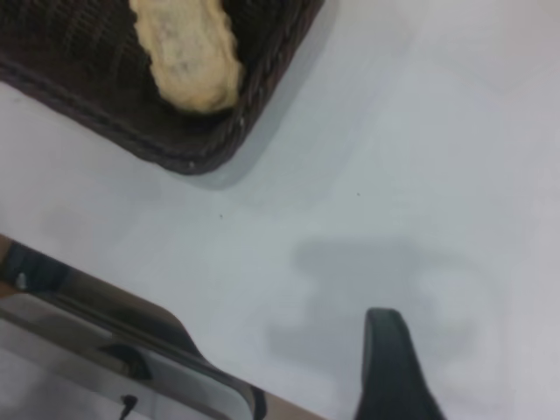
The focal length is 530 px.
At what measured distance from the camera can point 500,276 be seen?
1.367 ft

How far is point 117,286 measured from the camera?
16.60 inches

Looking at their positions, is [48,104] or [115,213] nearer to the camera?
[48,104]

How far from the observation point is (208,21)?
37.0 centimetres

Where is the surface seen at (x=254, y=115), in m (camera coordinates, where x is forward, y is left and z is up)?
(0.332, 0.013, 0.062)

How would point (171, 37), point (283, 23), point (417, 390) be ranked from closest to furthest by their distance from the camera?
point (417, 390), point (283, 23), point (171, 37)

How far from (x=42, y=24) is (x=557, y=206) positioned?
16.68 inches

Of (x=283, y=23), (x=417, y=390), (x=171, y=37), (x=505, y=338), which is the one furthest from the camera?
(x=505, y=338)

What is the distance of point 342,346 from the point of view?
0.416 metres

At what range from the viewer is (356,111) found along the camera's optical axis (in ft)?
1.392

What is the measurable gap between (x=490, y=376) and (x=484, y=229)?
0.113 m

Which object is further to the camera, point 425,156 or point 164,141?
point 425,156

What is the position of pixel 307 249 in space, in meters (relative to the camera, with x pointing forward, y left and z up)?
(0.420, -0.026, -0.028)

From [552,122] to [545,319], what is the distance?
0.504 feet

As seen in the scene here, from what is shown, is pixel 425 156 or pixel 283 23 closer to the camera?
pixel 283 23

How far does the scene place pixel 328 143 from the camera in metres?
0.424

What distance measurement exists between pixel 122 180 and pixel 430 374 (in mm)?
285

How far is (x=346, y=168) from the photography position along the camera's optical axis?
42.3 centimetres

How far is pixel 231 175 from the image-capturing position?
424 millimetres

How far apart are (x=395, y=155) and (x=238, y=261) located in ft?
0.491

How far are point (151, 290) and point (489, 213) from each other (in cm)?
27.2

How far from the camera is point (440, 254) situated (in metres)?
0.418

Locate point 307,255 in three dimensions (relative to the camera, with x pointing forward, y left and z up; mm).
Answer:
(420, -26, -33)
